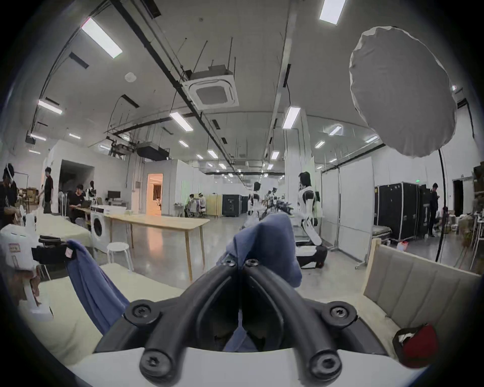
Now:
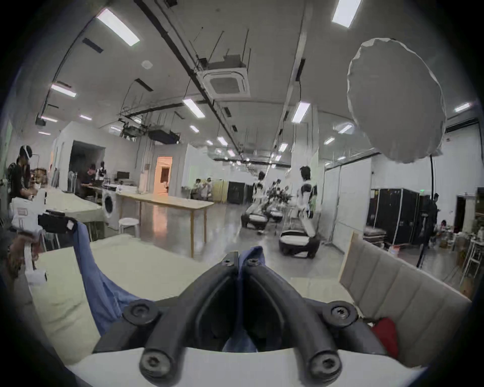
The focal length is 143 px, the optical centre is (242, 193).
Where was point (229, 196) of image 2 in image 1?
[224, 209]
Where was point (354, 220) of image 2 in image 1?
[360, 222]
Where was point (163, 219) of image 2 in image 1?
[158, 241]
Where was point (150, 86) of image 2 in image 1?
[136, 102]
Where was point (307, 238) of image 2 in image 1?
[314, 247]
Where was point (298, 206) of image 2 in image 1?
[300, 214]
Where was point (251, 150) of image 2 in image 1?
[243, 161]
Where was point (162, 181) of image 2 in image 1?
[154, 198]
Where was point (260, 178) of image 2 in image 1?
[256, 189]
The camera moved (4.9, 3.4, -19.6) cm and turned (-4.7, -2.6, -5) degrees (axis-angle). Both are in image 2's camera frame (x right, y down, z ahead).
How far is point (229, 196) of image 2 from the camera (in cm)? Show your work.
Same point in image 1: (224, 209)
Lens distortion: small
Without the rotation = (224, 209) rotated by (4.7, 2.6, 5) degrees = (230, 196)
Parallax in x = 230 - 229 = 1 px, too small to triangulate
Depth by eye: about 780.7 cm
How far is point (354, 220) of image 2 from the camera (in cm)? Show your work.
Same point in image 1: (360, 222)
Lens distortion: too large to triangulate
Depth by eye: about 202.3 cm
